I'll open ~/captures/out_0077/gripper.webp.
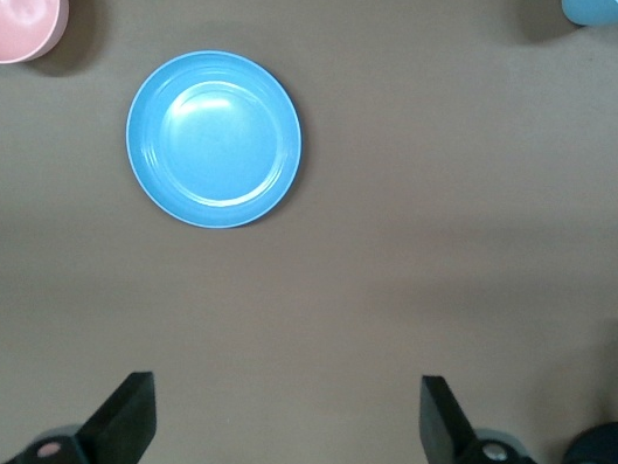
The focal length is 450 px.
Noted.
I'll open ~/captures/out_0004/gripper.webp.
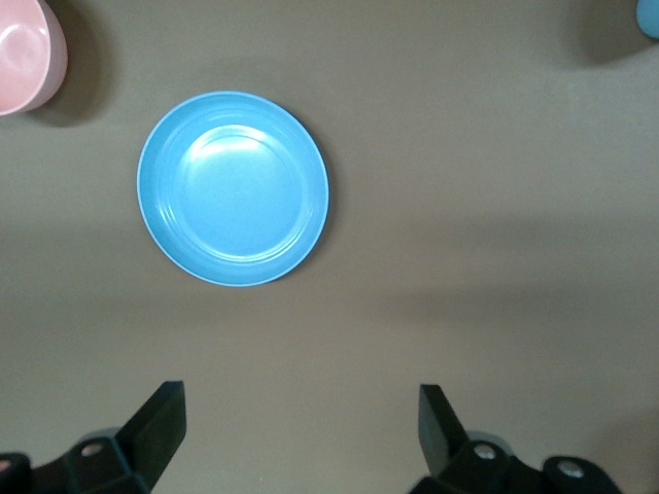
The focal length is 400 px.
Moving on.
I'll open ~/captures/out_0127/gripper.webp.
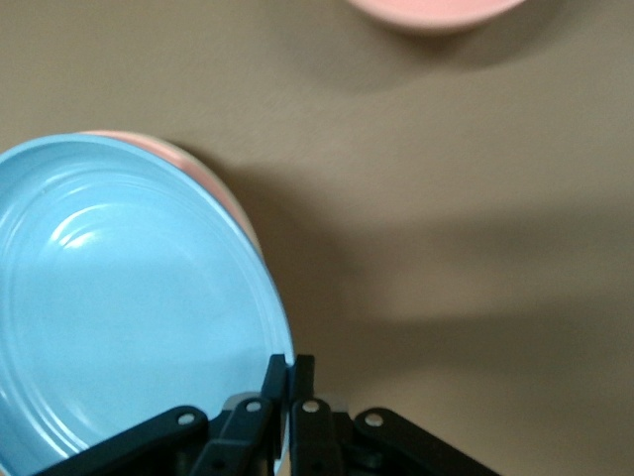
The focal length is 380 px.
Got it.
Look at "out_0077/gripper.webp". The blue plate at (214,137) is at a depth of 53.3 centimeters.
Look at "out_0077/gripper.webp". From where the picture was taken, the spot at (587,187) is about 53.1 centimeters away.
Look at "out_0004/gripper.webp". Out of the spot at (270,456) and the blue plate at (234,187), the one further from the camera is the spot at (270,456).
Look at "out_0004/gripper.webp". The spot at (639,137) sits 39.4 centimeters from the camera.
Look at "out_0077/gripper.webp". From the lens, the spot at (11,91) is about 53.4 centimeters away.
